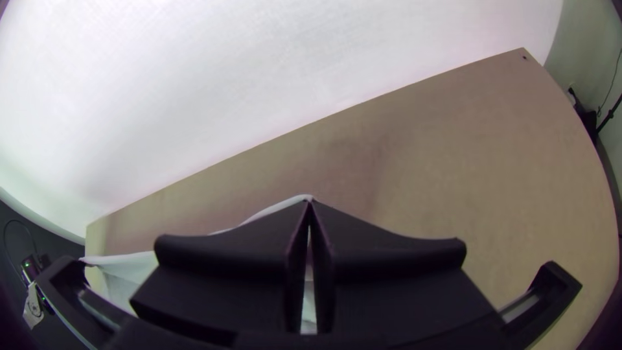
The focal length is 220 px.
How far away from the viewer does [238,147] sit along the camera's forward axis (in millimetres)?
282

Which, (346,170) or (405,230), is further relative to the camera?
(346,170)

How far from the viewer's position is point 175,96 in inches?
8.35

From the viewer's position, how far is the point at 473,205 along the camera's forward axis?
0.477 feet

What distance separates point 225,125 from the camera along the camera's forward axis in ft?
0.86

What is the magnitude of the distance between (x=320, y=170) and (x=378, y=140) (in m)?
0.06

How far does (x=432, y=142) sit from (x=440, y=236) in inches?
3.39

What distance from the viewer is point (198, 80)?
0.674ft

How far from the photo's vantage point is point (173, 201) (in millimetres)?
279

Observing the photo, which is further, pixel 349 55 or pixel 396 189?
pixel 349 55

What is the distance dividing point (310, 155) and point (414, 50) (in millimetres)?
176

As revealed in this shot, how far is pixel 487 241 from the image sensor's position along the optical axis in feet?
0.41

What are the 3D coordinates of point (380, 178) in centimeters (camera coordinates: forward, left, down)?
(19.1, -6.2, 2.7)

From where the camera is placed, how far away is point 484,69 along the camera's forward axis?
0.632 ft

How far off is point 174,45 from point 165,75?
0.04 meters

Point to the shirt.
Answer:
(133,266)

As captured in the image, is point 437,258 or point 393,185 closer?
point 437,258

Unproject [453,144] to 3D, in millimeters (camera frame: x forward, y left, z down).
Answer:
(176, -134, -3)
